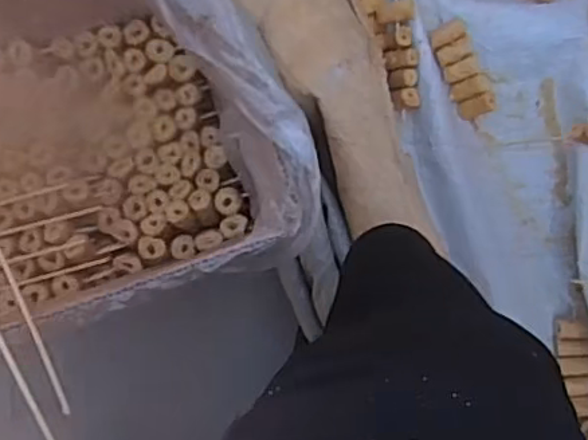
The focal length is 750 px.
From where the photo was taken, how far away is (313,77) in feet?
2.034

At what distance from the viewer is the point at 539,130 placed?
775 mm

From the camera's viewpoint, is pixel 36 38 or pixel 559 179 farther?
pixel 559 179

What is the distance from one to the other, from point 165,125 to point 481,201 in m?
0.329

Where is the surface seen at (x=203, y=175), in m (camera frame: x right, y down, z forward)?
(-0.068, -0.035, 0.582)

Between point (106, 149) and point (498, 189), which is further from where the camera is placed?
point (498, 189)

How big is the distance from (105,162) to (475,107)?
1.226 ft

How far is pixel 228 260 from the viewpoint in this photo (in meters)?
0.428

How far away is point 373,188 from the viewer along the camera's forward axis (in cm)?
59.2

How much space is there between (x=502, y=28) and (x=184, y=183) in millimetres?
382

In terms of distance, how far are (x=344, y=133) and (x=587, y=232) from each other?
0.278m

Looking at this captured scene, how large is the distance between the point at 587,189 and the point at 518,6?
197 millimetres

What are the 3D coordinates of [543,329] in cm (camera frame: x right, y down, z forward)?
(25.4, 11.1, 75.1)

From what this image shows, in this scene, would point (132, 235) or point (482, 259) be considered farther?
point (482, 259)

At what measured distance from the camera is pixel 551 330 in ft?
2.469

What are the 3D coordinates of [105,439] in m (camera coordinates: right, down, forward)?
(-0.171, 0.201, 0.703)

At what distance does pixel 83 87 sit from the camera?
1.906ft

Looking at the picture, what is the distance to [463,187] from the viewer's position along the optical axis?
2.418 feet

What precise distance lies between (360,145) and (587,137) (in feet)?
0.673

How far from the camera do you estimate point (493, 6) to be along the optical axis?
75.6 cm

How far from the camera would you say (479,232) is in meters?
0.737
